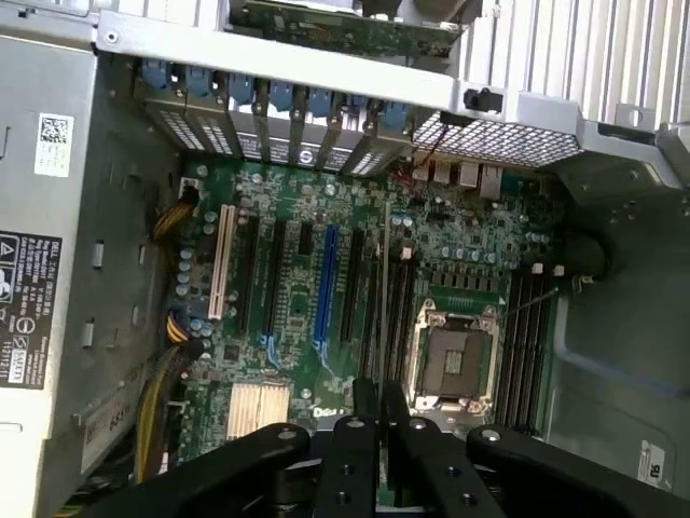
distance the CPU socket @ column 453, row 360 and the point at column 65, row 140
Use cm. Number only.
30.8
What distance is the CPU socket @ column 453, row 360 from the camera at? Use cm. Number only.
35.8
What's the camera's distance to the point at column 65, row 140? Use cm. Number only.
17.6
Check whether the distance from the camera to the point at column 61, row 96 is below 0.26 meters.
yes
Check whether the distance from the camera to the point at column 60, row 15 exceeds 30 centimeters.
no
